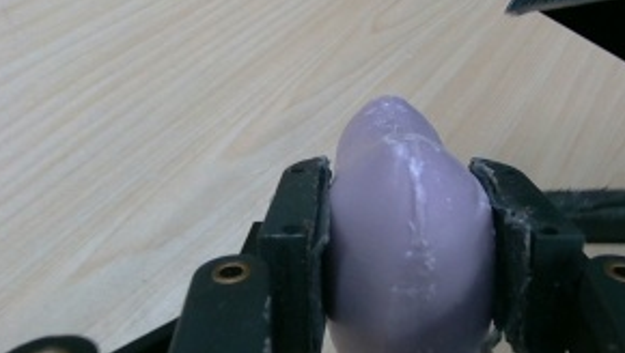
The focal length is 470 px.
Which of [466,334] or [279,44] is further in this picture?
[279,44]

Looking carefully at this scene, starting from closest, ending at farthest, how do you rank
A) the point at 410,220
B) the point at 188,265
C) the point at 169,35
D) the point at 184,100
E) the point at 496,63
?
1. the point at 410,220
2. the point at 188,265
3. the point at 184,100
4. the point at 169,35
5. the point at 496,63

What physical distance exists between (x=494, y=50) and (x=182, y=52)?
220 mm

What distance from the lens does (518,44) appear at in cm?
34.3

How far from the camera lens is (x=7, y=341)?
0.645ft

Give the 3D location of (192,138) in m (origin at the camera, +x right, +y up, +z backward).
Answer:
(-0.063, 0.020, -0.259)

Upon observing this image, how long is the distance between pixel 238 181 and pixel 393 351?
0.181 meters

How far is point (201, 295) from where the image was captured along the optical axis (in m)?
0.068

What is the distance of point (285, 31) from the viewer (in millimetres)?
316

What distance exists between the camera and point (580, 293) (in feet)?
0.220

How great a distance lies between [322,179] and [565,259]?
0.049m

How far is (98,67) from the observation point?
0.278 m

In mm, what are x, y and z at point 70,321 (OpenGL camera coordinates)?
(-98, -59, -203)

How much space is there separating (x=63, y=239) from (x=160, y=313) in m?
0.057

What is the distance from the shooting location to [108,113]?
262mm

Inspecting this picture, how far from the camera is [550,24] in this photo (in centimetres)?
36.4

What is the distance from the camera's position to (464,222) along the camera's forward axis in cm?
7.9

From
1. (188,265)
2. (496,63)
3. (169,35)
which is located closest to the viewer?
(188,265)

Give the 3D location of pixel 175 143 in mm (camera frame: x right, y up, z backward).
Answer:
(-71, 18, -256)

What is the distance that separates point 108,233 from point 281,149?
0.307ft

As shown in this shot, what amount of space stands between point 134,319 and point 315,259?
0.155m

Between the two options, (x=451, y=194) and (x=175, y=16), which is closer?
(x=451, y=194)

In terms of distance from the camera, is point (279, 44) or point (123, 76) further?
point (279, 44)
